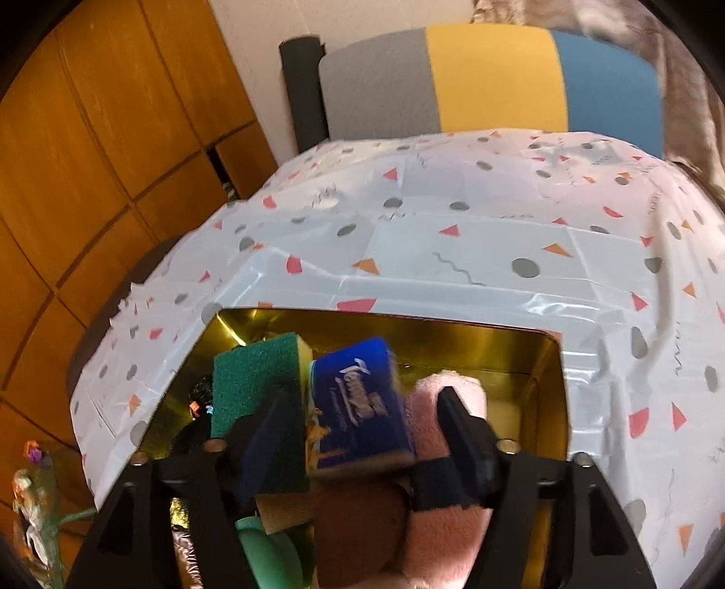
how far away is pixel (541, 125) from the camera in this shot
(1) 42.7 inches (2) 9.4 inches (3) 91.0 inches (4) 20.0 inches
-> 4
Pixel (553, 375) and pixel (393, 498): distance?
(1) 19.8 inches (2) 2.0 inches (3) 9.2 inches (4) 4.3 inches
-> 4
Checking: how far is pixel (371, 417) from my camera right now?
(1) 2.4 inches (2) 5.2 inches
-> 2
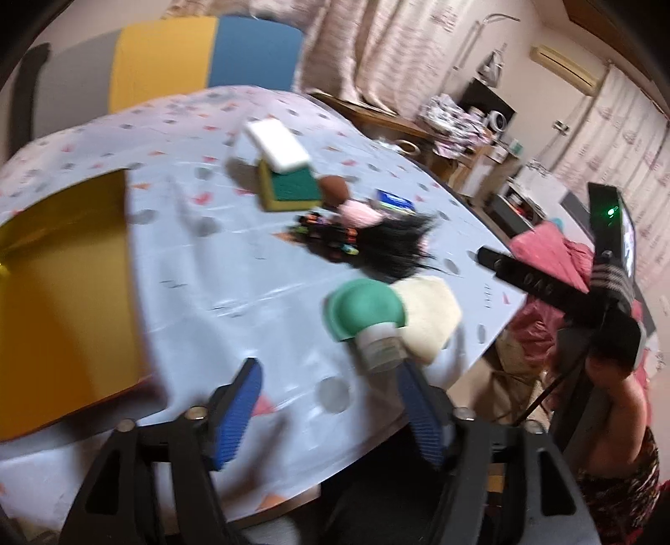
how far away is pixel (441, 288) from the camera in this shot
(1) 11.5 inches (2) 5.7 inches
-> 1
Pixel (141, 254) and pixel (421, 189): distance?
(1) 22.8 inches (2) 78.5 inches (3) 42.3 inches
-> 1
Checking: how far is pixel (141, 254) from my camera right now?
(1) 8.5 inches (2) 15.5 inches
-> 1
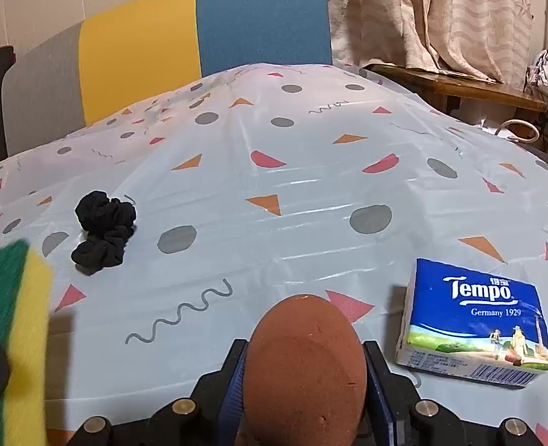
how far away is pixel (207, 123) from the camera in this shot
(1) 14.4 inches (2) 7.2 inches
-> 1
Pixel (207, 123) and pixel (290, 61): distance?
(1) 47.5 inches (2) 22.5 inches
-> 2
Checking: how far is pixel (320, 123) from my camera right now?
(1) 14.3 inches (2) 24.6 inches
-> 1
